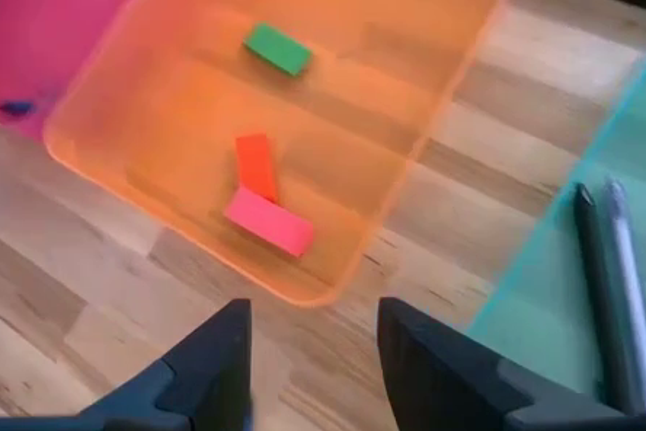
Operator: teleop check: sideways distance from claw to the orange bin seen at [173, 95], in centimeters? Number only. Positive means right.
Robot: -8
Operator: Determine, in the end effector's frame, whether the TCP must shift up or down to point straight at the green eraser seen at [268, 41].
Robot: up
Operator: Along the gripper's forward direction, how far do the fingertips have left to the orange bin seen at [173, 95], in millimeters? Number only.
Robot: 246
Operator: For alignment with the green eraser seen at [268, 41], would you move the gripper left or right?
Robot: left
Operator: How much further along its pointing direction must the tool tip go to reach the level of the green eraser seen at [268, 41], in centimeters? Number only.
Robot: 24
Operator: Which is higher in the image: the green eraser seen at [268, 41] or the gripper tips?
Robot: the green eraser seen at [268, 41]
